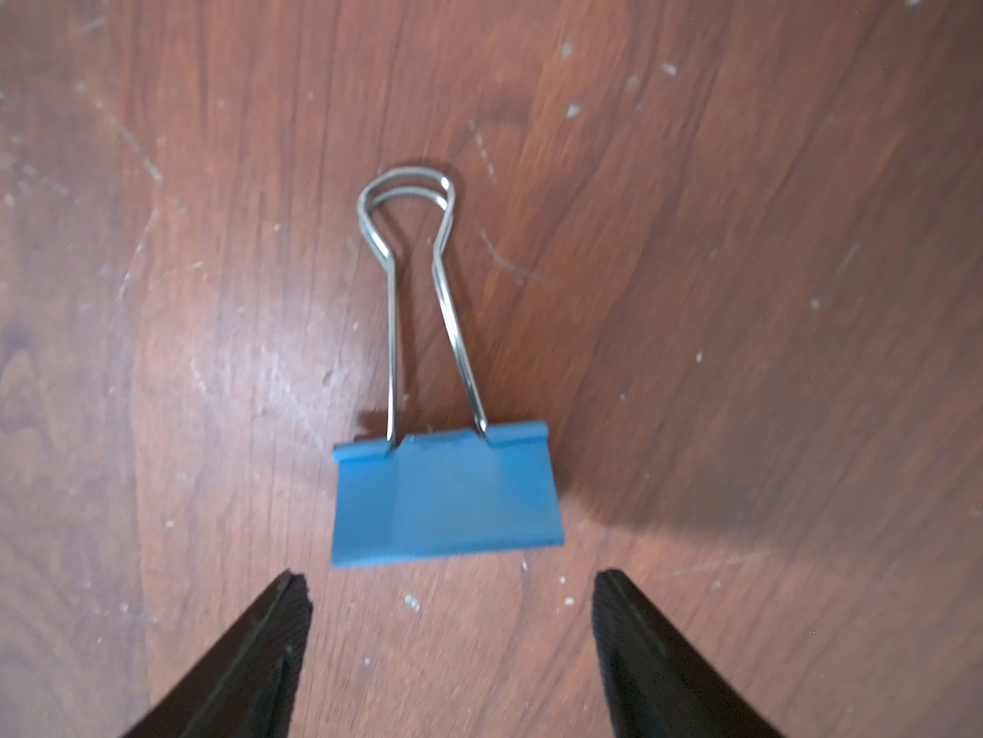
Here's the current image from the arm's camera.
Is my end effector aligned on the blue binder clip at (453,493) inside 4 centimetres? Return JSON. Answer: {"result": true}
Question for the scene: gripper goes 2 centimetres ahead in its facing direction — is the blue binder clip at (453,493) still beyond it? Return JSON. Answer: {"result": false}
